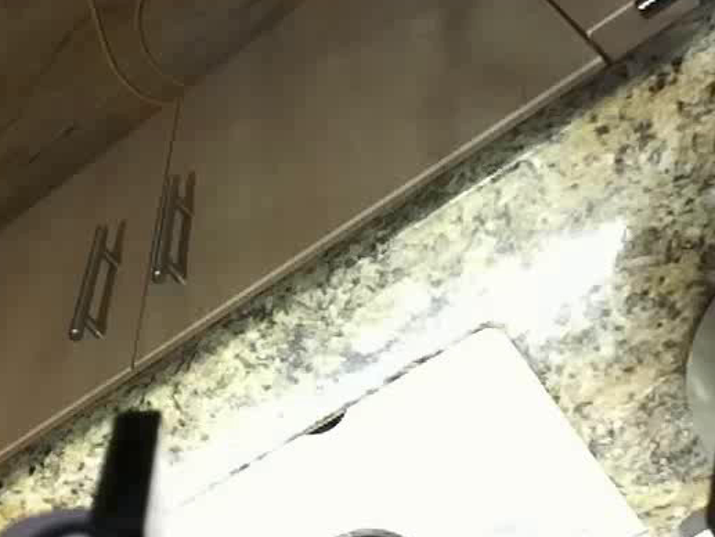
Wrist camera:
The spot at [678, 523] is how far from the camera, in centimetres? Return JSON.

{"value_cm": 73}

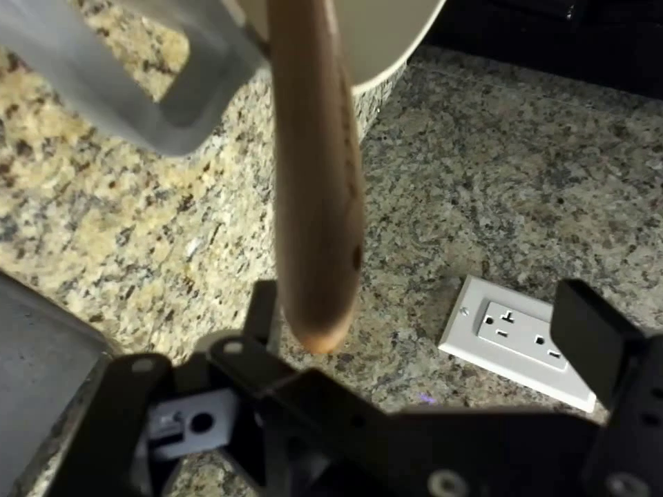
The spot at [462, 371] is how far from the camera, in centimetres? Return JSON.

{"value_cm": 39}

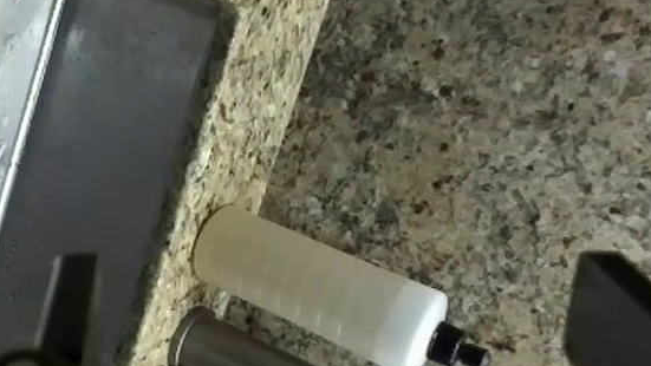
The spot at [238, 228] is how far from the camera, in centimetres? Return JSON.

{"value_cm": 64}

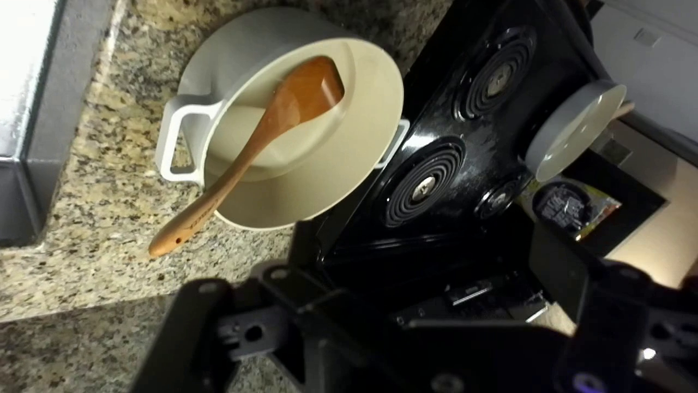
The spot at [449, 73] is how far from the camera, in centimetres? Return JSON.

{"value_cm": 58}

